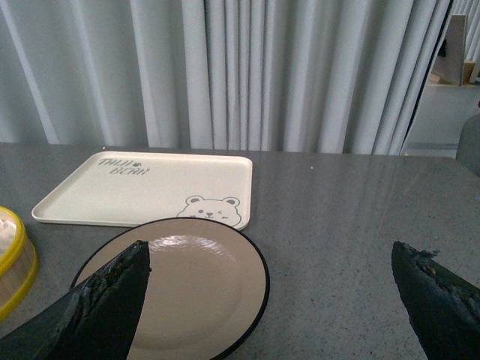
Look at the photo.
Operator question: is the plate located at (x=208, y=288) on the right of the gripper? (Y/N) N
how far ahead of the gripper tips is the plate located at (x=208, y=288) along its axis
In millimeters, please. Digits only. 177
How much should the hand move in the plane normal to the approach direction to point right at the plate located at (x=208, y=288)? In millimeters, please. left by 47; down by 225
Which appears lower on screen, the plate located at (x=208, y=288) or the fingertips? the plate located at (x=208, y=288)
